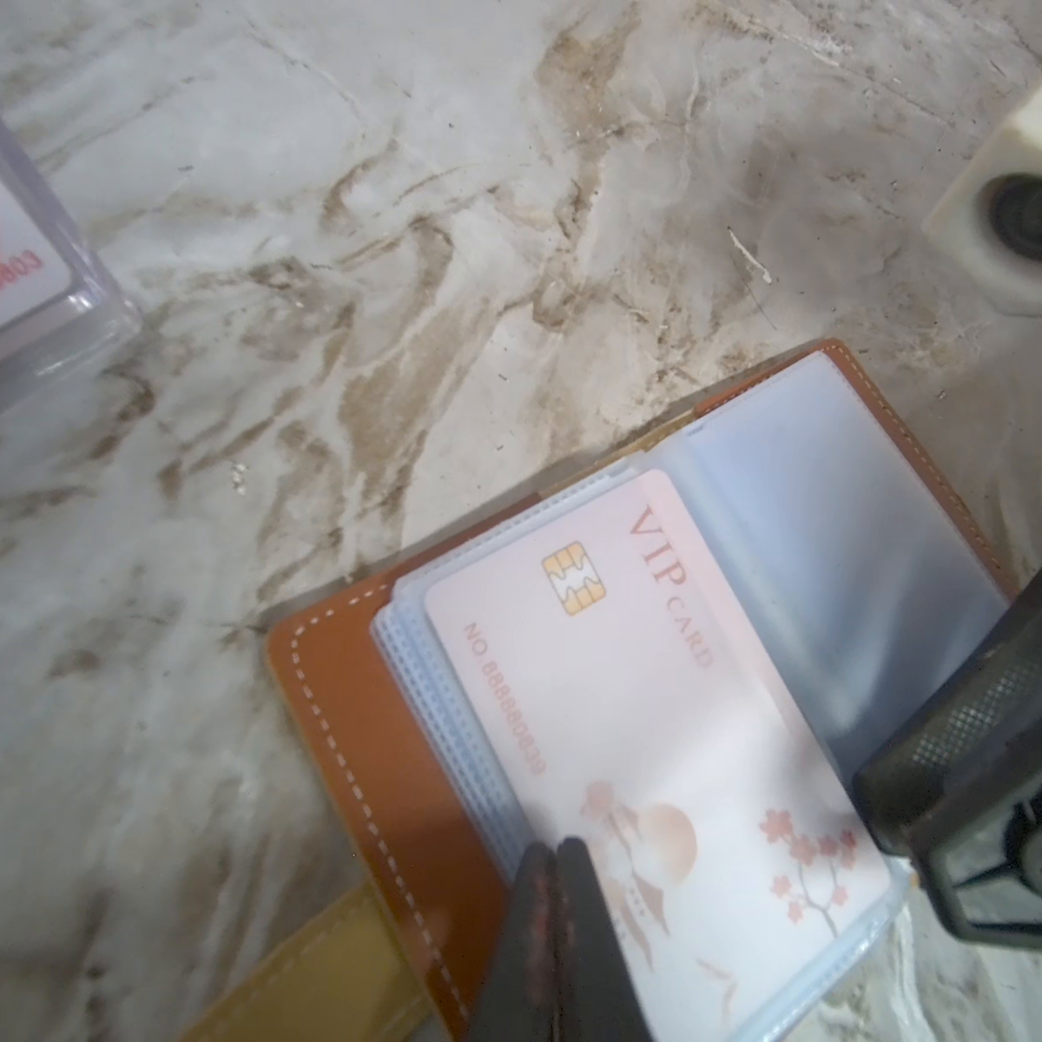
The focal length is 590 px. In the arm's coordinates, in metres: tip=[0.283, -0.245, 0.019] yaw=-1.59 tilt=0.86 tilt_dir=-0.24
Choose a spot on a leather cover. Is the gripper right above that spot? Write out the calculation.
Leather cover: pixel (439, 884)
Where the gripper would land: (532, 878)
Error right in the picture ≈ -0.017 m
Error up in the picture ≈ 0.001 m
Picture right, in the arm's axes = (cos(yaw), sin(yaw)) = (cos(-1.59), sin(-1.59)) = (-0.019, -1.000)
Picture up, in the arm's axes = (-sin(yaw), cos(yaw)) = (1.000, -0.019)
Move = error right × picture right + error up × picture up = -0.017 × (-0.019, -1.000) + 0.001 × (1.000, -0.019) = (0.001, 0.017) m
Goal = tip + move = (0.283, -0.245) + (0.001, 0.017) = (0.284, -0.228) m
Distance to move = √(0.001² + 0.017²) = 0.017 m
Lined up (within 0.02 m)? 0.017 < 0.02, so yes
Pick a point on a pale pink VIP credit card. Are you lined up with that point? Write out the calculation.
Pale pink VIP credit card: pixel (654, 743)
Where the gripper would land: (532, 878)
Error right in the picture ≈ 0.020 m
Error up in the picture ≈ 0.021 m
Picture right, in the arm's axes = (cos(yaw), sin(yaw)) = (cos(-1.59), sin(-1.59)) = (-0.019, -1.000)
Picture up, in the arm's axes = (-sin(yaw), cos(yaw)) = (1.000, -0.019)
Move = error right × picture right + error up × picture up = 0.020 × (-0.019, -1.000) + 0.021 × (1.000, -0.019) = (0.021, -0.020) m
Goal = tip + move = (0.283, -0.245) + (0.021, -0.020) = (0.304, -0.265) m
Distance to move = √(0.021² + (-0.020)²) = 0.029 m
Lined up (within 0.02 m)? 0.029 ≥ 0.02, so no
